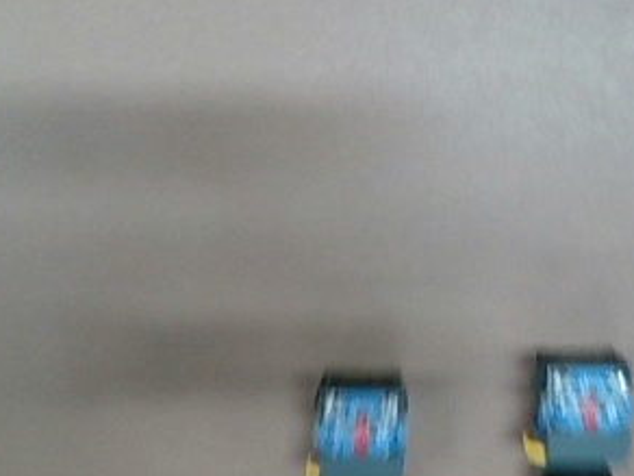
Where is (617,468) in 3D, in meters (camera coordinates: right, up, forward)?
(0.124, -0.095, 0.338)

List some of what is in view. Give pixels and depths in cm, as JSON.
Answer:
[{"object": "orange-capped button", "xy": [582, 464], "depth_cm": 31.8}]

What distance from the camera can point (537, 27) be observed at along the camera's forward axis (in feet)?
1.016

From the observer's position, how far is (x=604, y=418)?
1.002ft

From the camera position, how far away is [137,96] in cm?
32.4

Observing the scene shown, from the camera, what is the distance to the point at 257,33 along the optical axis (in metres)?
0.317

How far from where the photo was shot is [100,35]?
0.321 meters

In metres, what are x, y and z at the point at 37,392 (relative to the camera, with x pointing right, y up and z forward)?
(-0.114, -0.063, 0.348)

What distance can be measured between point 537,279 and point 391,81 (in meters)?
0.095

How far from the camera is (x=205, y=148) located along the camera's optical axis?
1.071 feet

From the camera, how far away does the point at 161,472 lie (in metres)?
0.351

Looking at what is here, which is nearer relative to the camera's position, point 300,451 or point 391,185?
point 391,185

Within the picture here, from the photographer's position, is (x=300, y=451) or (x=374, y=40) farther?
(x=300, y=451)

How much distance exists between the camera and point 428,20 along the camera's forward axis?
0.312 metres

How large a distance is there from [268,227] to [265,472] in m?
0.103

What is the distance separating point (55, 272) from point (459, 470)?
18.2cm

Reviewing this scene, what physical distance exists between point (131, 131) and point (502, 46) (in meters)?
0.144
